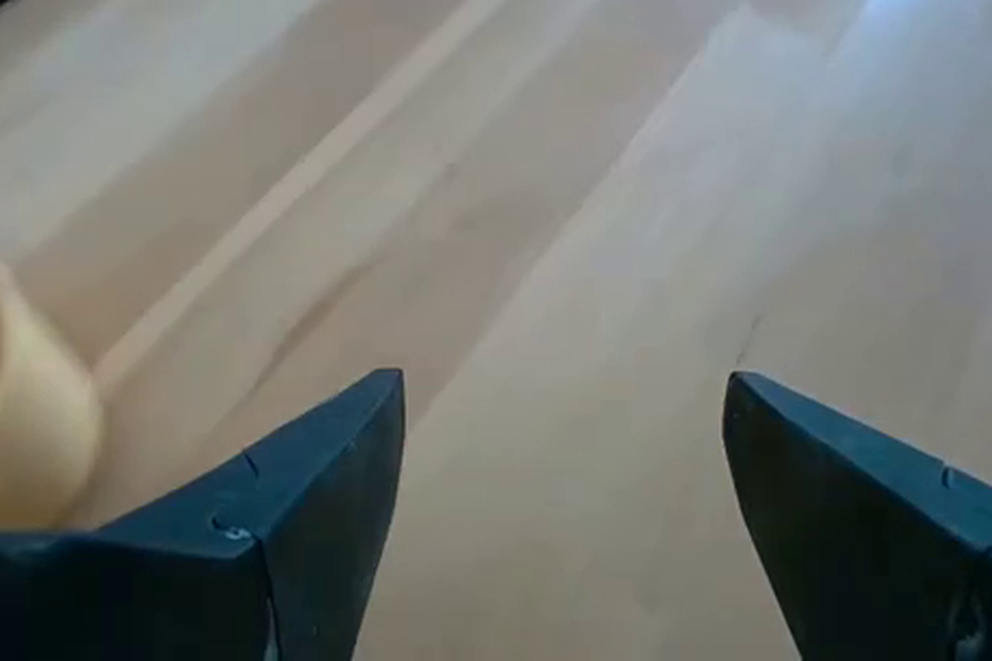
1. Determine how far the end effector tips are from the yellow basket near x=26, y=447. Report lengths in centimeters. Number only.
13
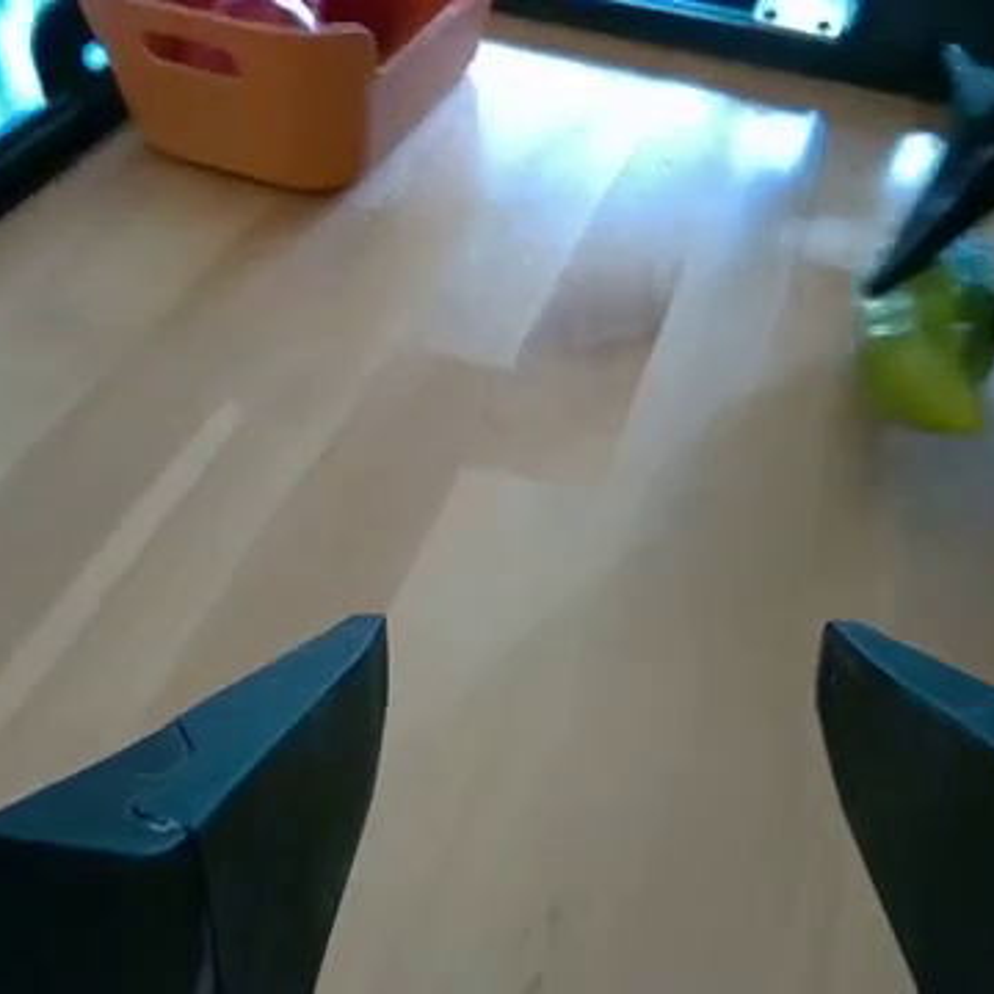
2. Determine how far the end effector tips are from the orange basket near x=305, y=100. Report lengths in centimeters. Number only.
33
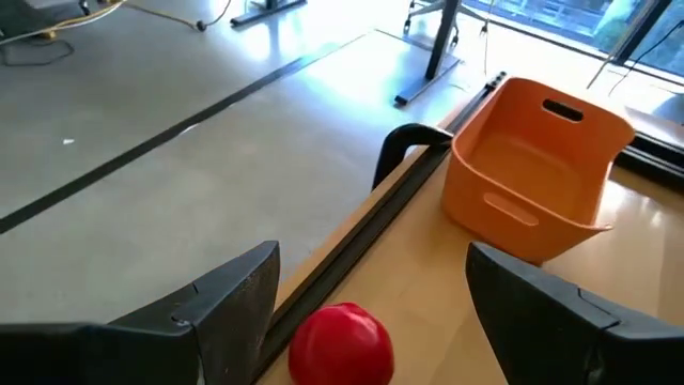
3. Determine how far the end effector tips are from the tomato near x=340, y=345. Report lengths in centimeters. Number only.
12
